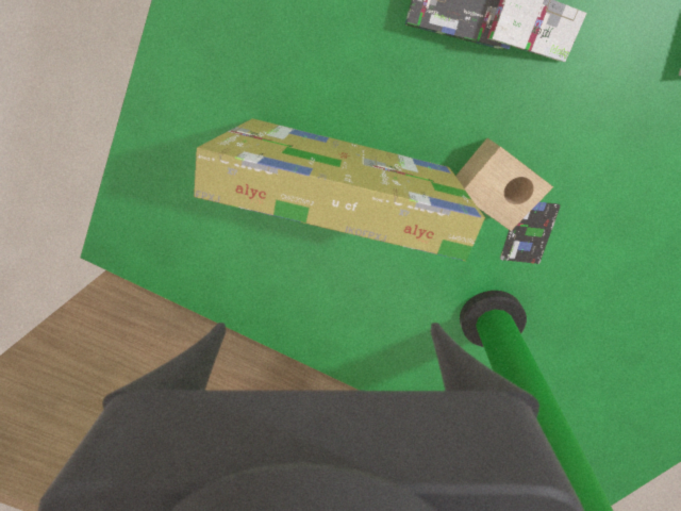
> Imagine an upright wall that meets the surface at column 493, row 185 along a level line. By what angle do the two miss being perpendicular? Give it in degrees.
0
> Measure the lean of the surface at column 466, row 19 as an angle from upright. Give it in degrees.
90
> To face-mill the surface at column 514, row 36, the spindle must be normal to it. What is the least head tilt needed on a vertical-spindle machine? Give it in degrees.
24
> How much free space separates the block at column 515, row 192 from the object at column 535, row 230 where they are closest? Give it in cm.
0.7
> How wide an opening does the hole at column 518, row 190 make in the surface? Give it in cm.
3.2
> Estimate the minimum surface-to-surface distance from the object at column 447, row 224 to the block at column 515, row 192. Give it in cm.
0.9
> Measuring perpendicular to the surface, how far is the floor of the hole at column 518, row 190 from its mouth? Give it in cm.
3.7
